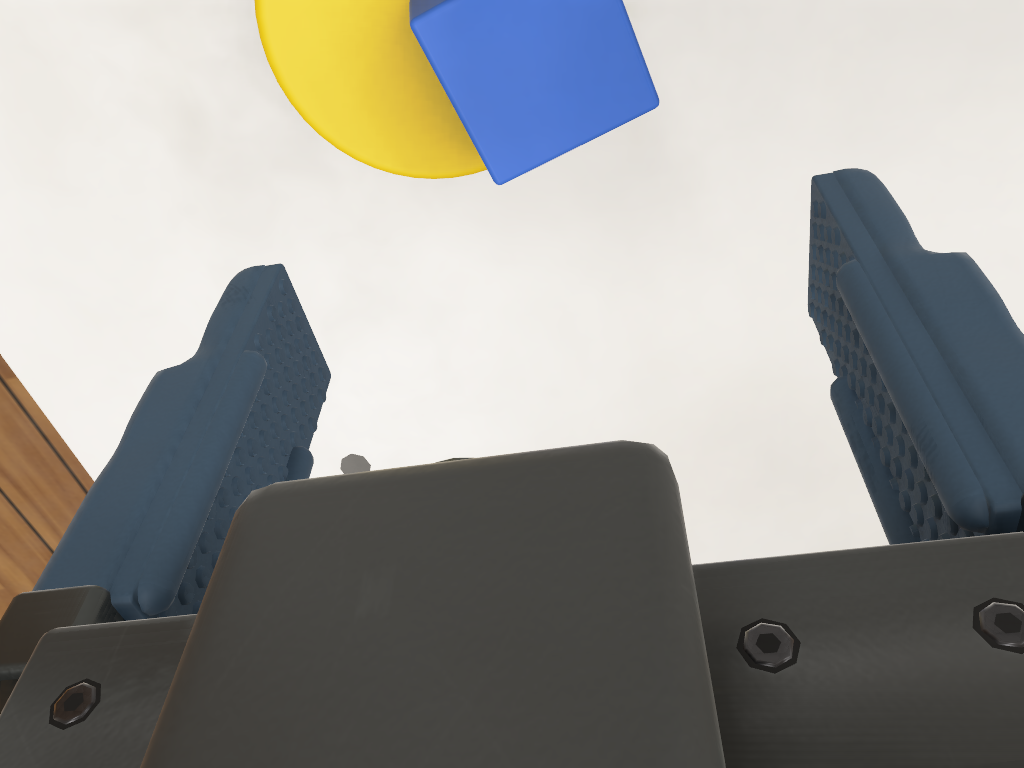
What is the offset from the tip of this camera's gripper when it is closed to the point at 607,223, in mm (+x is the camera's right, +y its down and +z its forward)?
(38, -56, 234)

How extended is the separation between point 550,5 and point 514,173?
4.9cm

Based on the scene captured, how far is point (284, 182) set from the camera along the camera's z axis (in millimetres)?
362

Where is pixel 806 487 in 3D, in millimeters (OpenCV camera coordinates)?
(183, 64, 519)

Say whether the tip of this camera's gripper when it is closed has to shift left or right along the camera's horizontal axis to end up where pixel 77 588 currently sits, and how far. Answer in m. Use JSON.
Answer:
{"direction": "left", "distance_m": 0.058}

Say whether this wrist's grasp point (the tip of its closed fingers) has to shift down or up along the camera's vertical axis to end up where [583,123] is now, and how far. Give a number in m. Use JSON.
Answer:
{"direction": "up", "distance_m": 0.059}

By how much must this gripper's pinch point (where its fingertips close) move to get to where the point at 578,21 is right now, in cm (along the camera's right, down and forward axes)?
(1.2, -8.1, 7.3)

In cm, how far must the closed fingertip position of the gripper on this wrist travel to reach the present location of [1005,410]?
8.4

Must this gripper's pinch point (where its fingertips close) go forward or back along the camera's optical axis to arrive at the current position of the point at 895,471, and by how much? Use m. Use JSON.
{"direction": "back", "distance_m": 0.044}

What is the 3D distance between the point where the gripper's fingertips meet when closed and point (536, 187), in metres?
0.230

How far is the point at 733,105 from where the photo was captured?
36.2 cm

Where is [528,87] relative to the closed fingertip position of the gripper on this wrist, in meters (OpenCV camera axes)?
(-0.002, -0.066, 0.082)

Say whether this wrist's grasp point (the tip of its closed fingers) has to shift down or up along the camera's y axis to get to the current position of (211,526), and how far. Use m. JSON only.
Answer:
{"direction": "down", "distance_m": 0.039}

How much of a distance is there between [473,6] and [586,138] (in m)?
0.050

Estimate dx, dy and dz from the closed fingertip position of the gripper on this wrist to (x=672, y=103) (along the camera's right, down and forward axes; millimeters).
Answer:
(62, -102, 201)

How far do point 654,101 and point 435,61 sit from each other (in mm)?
65

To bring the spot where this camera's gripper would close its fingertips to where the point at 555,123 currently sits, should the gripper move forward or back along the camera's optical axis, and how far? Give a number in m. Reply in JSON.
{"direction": "forward", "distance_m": 0.090}

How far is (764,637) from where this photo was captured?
66 mm

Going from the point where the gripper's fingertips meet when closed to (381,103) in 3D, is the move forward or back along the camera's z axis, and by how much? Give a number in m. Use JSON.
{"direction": "forward", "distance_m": 0.107}

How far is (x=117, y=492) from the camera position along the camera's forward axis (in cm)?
11.2
